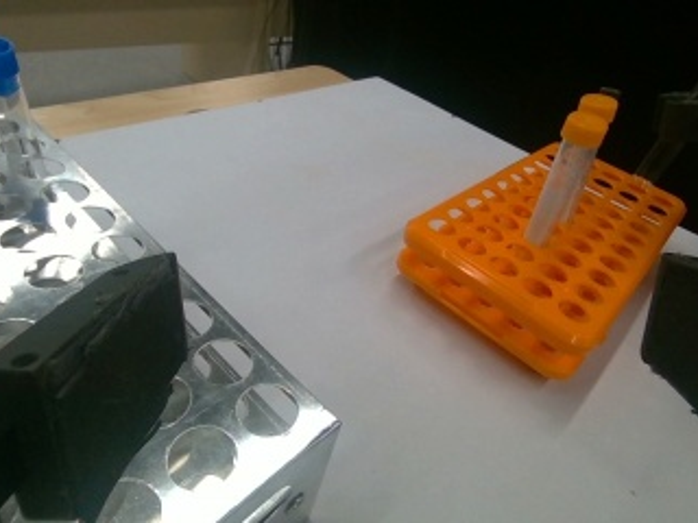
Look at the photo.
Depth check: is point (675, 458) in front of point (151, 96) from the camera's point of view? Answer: yes
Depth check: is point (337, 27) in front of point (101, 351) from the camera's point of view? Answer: no
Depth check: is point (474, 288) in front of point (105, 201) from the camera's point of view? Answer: no
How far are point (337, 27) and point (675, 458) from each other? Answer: Straight-line distance, point (337, 27) to point (675, 458): 142.0 cm.
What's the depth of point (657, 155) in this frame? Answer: The camera depth at point (657, 155) is 29.8 cm.
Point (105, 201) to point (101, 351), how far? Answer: The Euclidean distance from point (105, 201) to point (101, 351) measures 16.8 cm.
